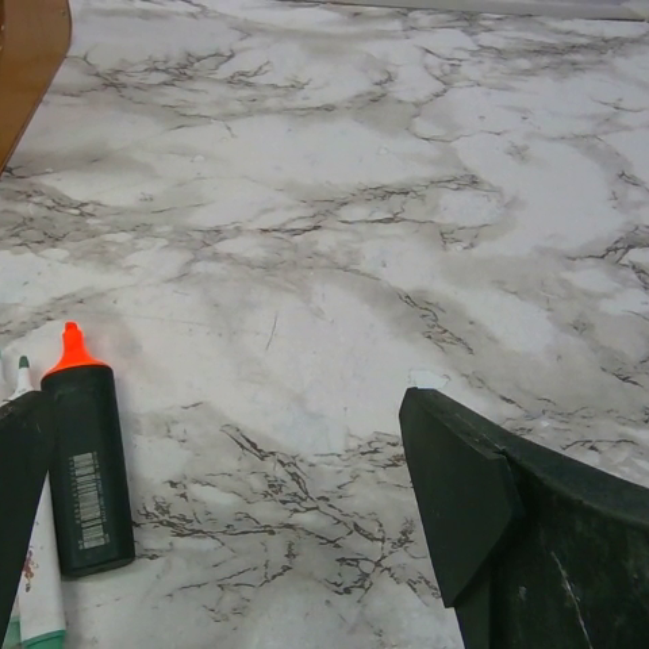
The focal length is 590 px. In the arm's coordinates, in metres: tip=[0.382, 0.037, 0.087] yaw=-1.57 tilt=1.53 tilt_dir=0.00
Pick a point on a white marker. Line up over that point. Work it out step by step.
White marker: pixel (38, 591)
Where the gripper would land: (229, 509)
Offset right in the picture ≈ -0.059 m
Offset up in the picture ≈ -0.031 m
Picture right, in the arm's axes = (cos(yaw), sin(yaw)) = (cos(-1.57), sin(-1.57)) = (0.001, -1.000)
Picture up, in the arm's axes = (-sin(yaw), cos(yaw)) = (1.000, 0.001)
Move = offset right × picture right + offset up × picture up = -0.059 × (0.001, -1.000) + (-0.031) × (1.000, 0.001) = (-0.031, 0.059) m
New position = tip + move = (0.382, 0.037) + (-0.031, 0.059) = (0.351, 0.096) m
Distance to move = √((-0.031)² + 0.059²) = 0.067 m
Lined up to begin with (within 0.02 m)? 0.067 ≥ 0.02, so no
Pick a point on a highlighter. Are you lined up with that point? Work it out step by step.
Highlighter: pixel (77, 384)
Where the gripper would land: (229, 509)
Offset right in the picture ≈ -0.058 m
Offset up in the picture ≈ 0.041 m
Picture right, in the arm's axes = (cos(yaw), sin(yaw)) = (cos(-1.57), sin(-1.57)) = (0.001, -1.000)
Picture up, in the arm's axes = (-sin(yaw), cos(yaw)) = (1.000, 0.001)
Move = offset right × picture right + offset up × picture up = -0.058 × (0.001, -1.000) + 0.041 × (1.000, 0.001) = (0.041, 0.058) m
New position = tip + move = (0.382, 0.037) + (0.041, 0.058) = (0.423, 0.095) m
Distance to move = √(0.041² + 0.058²) = 0.071 m
Lined up (within 0.02 m)? 0.071 ≥ 0.02, so no
